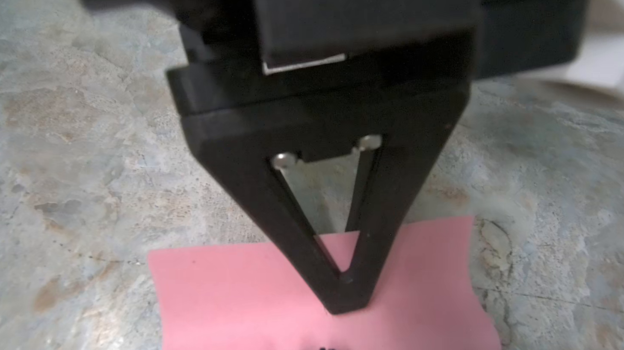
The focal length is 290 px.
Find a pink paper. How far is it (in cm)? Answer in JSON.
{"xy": [235, 310], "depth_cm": 10.8}
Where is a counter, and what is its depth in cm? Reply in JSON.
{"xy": [21, 178], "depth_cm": 14.6}
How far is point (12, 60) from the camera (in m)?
0.20
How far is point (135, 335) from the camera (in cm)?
10.8
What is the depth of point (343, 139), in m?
0.07
